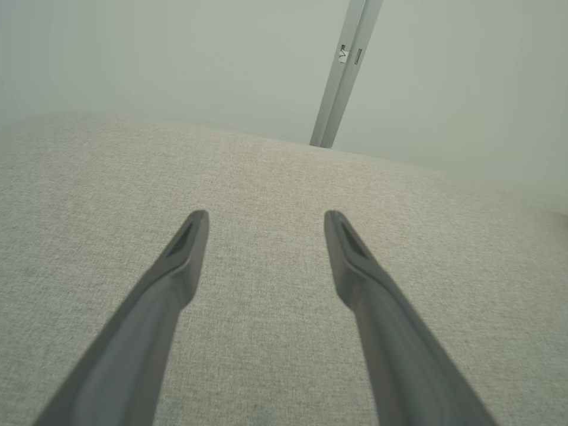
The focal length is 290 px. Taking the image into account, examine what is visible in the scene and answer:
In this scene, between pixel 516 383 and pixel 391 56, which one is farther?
pixel 391 56

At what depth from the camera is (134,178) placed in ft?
0.95

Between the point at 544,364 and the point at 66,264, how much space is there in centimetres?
36.8

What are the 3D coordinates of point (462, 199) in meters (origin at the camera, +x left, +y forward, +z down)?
(-0.252, 0.422, -0.021)

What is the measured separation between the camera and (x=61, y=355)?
0.15m

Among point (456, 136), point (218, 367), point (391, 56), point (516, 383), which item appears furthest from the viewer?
point (456, 136)

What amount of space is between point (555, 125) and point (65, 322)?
1.16 m

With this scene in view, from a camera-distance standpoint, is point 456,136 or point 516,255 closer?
point 516,255

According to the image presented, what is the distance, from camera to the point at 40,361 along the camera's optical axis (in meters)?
0.15

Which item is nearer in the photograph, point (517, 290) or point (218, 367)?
point (218, 367)

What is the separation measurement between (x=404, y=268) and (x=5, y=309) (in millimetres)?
305

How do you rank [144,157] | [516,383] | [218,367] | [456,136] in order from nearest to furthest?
[218,367], [516,383], [144,157], [456,136]

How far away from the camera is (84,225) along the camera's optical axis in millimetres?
227

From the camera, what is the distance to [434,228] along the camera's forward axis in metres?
0.34

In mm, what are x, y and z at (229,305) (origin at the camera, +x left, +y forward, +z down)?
(38, 204, 65)

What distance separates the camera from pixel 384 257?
27.6 centimetres

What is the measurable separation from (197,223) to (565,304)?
36.6 cm

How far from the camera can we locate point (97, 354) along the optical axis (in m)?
0.06

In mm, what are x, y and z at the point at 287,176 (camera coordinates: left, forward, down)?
(-5, 360, -47)

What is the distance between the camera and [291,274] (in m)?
0.24

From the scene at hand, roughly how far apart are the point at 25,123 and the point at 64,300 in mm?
343

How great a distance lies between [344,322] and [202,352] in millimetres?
103

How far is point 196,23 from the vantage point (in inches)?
24.03
